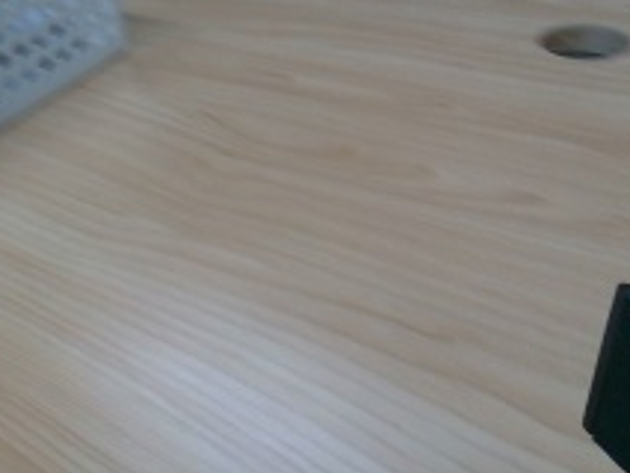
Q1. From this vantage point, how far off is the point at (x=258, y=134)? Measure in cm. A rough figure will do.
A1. Roughly 36 cm.

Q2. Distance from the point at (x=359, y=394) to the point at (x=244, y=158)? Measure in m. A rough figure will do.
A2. Approximately 0.16 m.

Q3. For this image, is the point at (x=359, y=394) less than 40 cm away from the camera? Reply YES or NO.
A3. YES

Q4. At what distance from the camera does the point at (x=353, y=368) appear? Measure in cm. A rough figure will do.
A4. It's 23 cm away.

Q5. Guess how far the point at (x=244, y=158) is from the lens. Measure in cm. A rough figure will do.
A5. Looks like 34 cm.

